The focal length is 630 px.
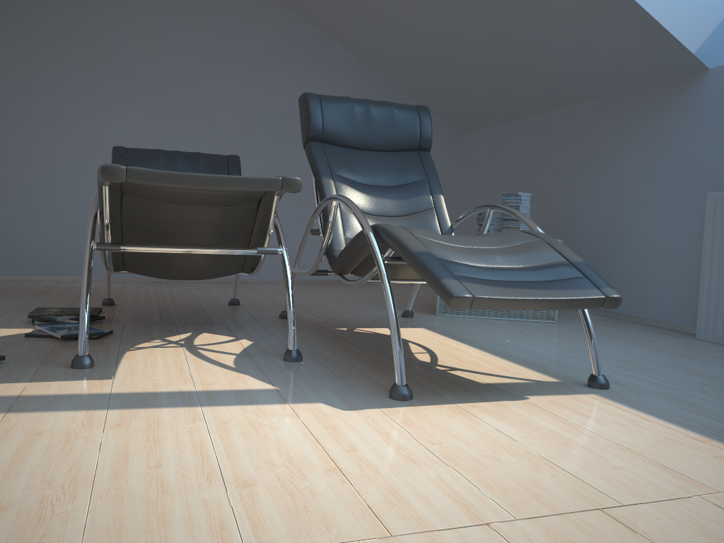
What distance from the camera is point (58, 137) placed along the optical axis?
506 cm

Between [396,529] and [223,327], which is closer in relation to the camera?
[396,529]

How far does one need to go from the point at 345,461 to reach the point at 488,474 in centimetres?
32

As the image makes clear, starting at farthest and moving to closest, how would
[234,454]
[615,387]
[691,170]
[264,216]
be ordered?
[691,170] > [264,216] > [615,387] > [234,454]

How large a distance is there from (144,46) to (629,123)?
3.84m

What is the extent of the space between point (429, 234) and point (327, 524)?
52.3 inches

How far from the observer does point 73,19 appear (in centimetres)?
503

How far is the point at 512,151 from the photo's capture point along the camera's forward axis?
540 cm

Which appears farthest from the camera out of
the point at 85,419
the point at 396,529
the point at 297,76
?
the point at 297,76

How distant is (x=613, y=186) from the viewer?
4.23m

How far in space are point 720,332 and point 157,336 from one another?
2.85 metres

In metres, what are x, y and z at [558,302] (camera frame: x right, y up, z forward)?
(0.61, -0.10, 1.95)

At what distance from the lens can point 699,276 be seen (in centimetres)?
356

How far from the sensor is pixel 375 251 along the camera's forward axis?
86.3 inches

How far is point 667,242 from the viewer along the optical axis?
12.4ft

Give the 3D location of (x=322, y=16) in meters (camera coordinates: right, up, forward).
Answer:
(-0.34, 2.19, 5.38)

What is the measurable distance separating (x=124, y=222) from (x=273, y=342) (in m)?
0.82

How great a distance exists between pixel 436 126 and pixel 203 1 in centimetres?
240

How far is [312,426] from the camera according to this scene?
1660 millimetres

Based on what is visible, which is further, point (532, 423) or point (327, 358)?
point (327, 358)

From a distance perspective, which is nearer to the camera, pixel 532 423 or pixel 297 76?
pixel 532 423

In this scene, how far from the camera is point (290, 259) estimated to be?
5767 millimetres

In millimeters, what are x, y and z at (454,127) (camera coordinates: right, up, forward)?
(915, 1416, 6169)
